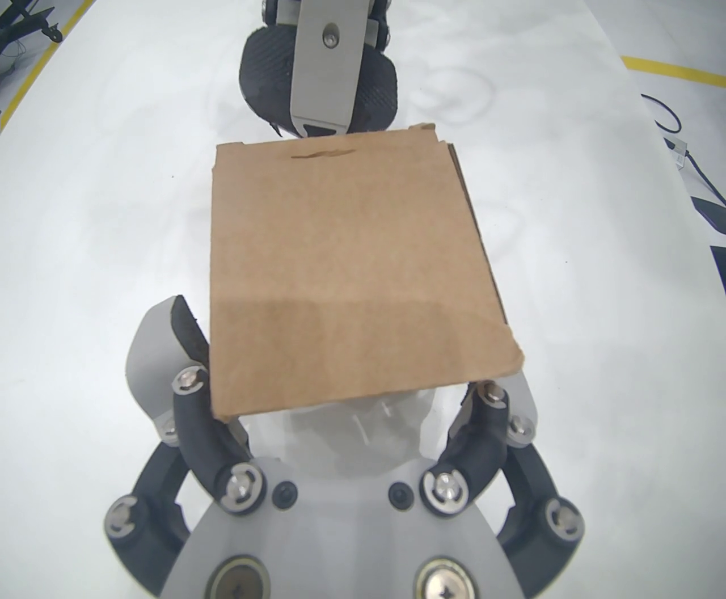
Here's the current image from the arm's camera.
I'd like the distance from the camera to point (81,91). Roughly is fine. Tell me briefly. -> Relative to the camera, point (81,91) sits at a depth of 22cm.
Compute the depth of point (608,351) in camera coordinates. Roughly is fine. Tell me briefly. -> Relative to the camera, point (608,351) sits at a depth of 15cm.
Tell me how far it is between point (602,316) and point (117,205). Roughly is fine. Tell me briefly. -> As the crow flies, point (602,316) to point (117,205) is 32cm.
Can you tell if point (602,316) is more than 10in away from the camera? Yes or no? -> no
